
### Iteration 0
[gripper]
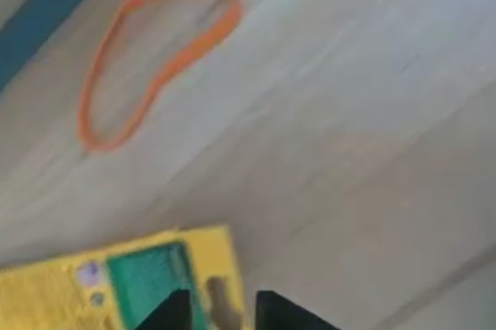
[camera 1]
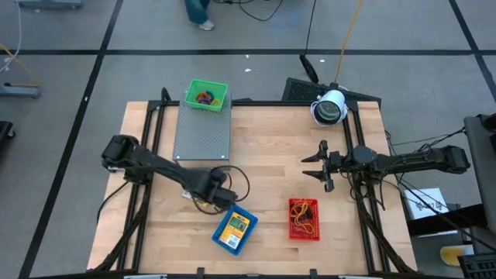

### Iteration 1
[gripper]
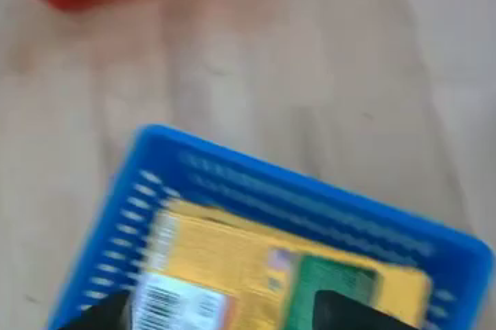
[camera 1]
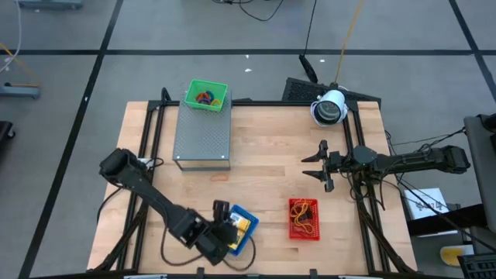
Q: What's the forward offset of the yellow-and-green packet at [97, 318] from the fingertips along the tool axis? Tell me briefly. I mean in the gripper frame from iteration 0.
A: It's 0.058 m.
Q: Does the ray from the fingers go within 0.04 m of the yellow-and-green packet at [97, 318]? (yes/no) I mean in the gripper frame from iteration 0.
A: no
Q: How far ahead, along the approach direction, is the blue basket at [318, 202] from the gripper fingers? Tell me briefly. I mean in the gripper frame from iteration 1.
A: Close to 0.080 m.
